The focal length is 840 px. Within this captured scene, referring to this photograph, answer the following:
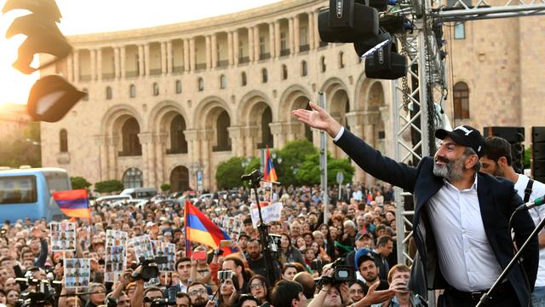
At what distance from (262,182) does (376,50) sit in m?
9.91

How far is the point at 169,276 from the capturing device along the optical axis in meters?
11.1

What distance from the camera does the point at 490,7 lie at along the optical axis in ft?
38.8

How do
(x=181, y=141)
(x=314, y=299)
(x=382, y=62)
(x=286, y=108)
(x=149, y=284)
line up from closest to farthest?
(x=314, y=299), (x=382, y=62), (x=149, y=284), (x=286, y=108), (x=181, y=141)

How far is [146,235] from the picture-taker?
1293 cm

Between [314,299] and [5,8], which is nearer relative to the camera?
[5,8]

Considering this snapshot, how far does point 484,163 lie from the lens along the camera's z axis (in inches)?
250

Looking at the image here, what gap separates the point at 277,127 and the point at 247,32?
9.89 meters

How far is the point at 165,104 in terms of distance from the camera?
69.7 metres

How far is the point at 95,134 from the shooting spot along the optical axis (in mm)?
71062

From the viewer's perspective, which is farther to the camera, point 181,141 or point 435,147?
point 181,141

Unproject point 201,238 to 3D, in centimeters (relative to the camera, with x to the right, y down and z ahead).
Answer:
(-117, 139, 1374)

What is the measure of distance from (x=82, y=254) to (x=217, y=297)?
6391 mm

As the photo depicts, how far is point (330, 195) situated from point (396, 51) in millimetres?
29733

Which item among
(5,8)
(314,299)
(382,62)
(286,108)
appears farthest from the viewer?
(286,108)

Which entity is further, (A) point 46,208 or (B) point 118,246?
(A) point 46,208

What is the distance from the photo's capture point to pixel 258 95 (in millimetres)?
62656

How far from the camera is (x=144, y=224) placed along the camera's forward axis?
69.4ft

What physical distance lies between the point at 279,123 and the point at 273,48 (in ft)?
19.6

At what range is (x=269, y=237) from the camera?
9742 mm

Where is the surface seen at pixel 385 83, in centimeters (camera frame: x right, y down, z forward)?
(653, -407, 4834)

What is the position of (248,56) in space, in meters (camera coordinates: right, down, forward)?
(-1.89, -7.52, 65.00)

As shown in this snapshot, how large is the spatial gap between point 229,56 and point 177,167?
11325 mm
